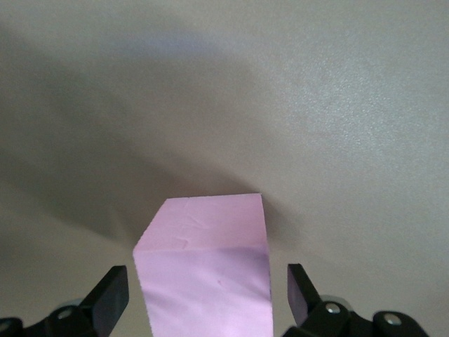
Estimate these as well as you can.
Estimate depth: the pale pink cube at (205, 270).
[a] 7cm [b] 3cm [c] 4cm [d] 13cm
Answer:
[d] 13cm
